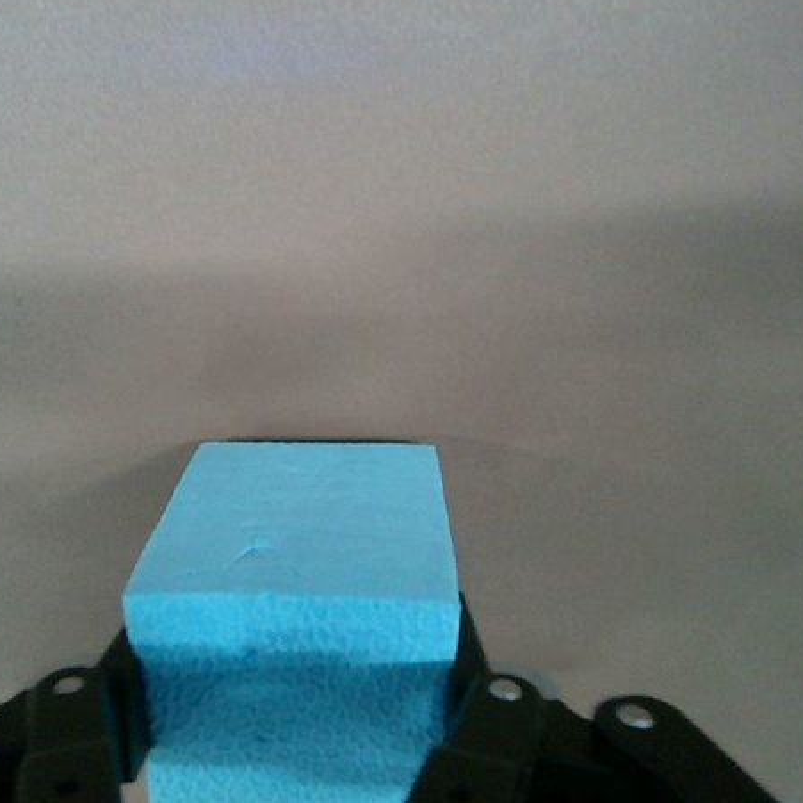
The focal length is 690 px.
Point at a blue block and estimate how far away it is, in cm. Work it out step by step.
Position in the image: (291, 602)
Edge pixels: (127, 623), (458, 623)
Apparent span = 458 - 127 = 331 px
True span: about 5.6 cm
Distance = focal length * true span / apparent span = 690 * 5.6 / 331 = 11.7 cm
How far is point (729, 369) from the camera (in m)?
0.172
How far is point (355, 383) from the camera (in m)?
0.172
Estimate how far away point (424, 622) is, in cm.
11.6
